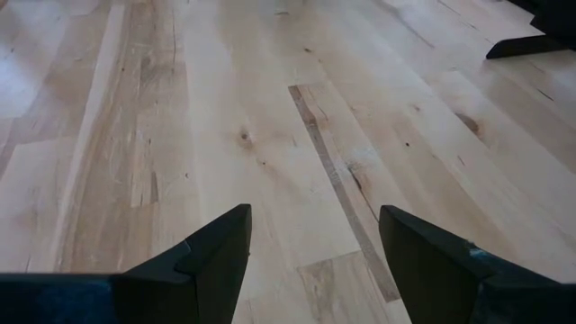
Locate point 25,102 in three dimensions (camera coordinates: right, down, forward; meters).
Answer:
(-0.232, -0.054, 0.253)

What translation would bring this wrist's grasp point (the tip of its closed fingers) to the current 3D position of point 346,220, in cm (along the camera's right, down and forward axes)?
(2.5, 1.7, 7.4)

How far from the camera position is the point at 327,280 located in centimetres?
16.0

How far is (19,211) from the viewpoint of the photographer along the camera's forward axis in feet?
0.60

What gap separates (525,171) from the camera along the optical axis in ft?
0.69

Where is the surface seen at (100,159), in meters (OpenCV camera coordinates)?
(-0.140, -0.003, 0.213)

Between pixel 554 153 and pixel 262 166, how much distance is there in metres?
0.23

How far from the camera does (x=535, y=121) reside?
0.25 metres

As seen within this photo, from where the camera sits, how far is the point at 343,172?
20.8 centimetres

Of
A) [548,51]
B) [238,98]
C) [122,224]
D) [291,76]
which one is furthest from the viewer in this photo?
[548,51]

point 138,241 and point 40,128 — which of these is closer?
point 138,241

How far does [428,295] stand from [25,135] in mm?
293

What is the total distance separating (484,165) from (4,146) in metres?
0.36

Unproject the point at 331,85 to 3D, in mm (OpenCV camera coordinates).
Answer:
(40, -75, 275)

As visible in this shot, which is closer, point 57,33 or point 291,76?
point 291,76

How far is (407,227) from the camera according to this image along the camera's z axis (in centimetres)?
8.5

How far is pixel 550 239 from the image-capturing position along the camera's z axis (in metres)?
0.18

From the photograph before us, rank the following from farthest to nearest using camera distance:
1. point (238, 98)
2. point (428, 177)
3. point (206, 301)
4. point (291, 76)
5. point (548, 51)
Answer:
point (548, 51) → point (291, 76) → point (238, 98) → point (428, 177) → point (206, 301)

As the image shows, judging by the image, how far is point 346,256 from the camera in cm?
16.9

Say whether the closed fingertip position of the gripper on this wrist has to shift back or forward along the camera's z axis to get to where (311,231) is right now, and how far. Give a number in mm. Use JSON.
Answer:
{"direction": "forward", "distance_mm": 69}

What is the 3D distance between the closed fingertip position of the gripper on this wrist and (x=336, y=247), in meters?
0.07

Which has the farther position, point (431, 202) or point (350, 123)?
point (350, 123)

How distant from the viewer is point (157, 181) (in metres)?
0.20

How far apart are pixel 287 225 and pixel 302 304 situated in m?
0.05

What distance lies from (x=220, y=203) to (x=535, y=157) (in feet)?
0.78

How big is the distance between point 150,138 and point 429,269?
0.711 ft

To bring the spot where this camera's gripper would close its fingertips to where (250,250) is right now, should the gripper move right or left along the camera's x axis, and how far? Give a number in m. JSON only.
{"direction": "left", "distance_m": 0.033}
